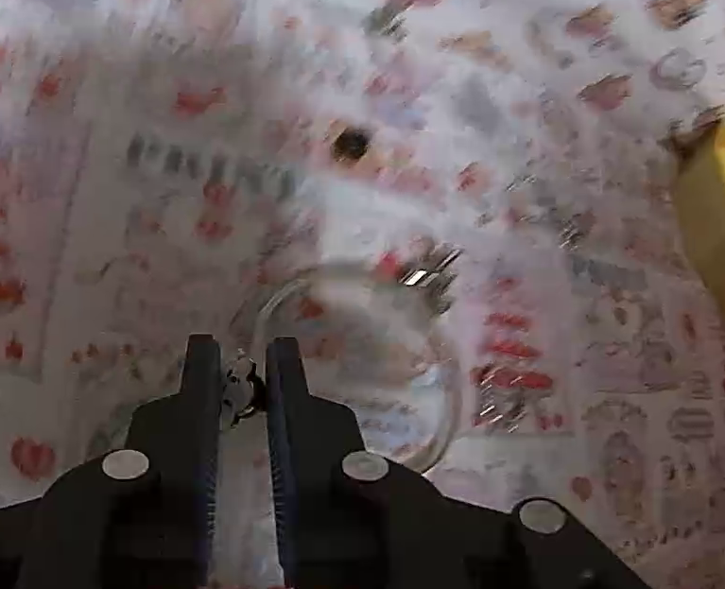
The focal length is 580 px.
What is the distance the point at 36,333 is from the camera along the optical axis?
12.4 centimetres

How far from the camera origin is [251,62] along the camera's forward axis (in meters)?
0.18

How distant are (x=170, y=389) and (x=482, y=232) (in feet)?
0.41

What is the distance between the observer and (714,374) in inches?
10.12

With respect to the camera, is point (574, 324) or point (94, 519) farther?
point (574, 324)

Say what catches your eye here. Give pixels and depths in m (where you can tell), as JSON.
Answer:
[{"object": "clear bangle", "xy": [357, 367]}, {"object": "small metal charm", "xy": [239, 388], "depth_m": 0.126}]

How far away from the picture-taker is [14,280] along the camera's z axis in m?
0.12

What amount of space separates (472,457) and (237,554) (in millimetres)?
77

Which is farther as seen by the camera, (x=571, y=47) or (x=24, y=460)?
(x=571, y=47)

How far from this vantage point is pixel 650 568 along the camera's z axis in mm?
194

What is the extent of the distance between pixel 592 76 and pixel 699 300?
0.13m

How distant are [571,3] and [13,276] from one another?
9.27 inches

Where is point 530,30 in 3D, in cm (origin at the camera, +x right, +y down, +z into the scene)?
(8.2, -11.5, 23.9)

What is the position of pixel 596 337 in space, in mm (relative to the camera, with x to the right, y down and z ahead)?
(94, 19, 220)

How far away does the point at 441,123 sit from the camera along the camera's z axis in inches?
8.71

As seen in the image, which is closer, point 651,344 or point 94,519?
point 94,519

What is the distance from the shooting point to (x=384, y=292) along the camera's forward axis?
6.92 inches

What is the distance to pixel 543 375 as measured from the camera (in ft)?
0.65
